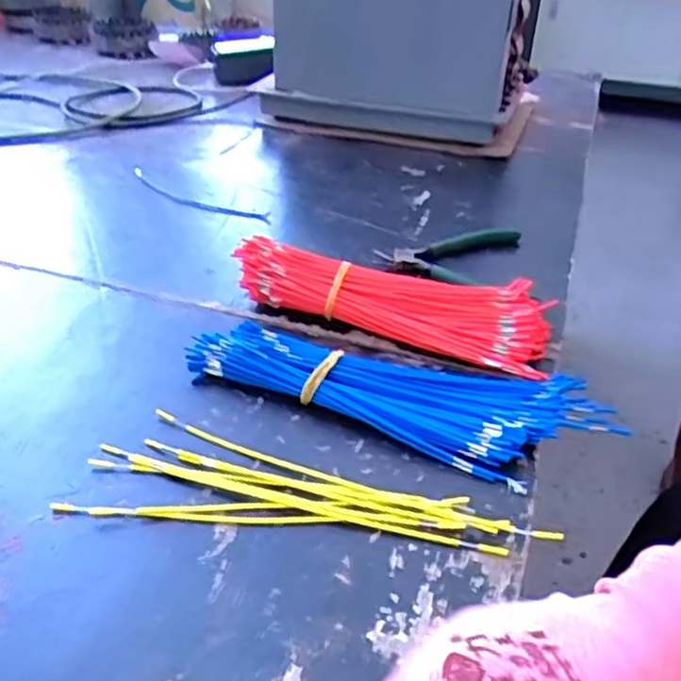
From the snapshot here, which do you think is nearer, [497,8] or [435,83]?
[497,8]

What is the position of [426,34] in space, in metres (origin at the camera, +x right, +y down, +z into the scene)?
(0.127, -0.450, 1.035)

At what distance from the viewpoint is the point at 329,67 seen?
3.968 ft

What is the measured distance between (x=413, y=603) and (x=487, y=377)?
0.187 meters

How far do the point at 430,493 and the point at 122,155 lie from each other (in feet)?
1.996

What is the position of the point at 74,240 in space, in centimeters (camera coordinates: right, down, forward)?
(-24.9, -9.3, 66.0)

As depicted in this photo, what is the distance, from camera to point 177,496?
0.415 metres

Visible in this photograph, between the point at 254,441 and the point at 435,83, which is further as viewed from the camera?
the point at 435,83

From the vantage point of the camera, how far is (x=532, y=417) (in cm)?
45.7

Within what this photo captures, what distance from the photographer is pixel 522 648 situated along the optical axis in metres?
0.236

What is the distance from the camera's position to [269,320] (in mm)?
565

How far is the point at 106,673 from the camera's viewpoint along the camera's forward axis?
0.331 meters

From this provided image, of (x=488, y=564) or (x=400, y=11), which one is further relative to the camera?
(x=400, y=11)

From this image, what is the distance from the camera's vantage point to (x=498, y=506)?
408 millimetres

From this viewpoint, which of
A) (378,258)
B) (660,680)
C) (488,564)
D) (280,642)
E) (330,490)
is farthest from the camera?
(378,258)

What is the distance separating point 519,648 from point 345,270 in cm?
36.5

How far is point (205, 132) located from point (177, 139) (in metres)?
0.044

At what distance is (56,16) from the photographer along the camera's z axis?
130.0 centimetres

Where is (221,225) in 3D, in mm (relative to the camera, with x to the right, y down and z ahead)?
(-117, -112, 689)

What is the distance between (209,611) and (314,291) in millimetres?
267

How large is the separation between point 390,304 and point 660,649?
34.5 cm

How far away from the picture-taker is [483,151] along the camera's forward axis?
875mm

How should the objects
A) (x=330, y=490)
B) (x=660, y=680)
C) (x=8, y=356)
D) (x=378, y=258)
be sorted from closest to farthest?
(x=660, y=680)
(x=330, y=490)
(x=8, y=356)
(x=378, y=258)
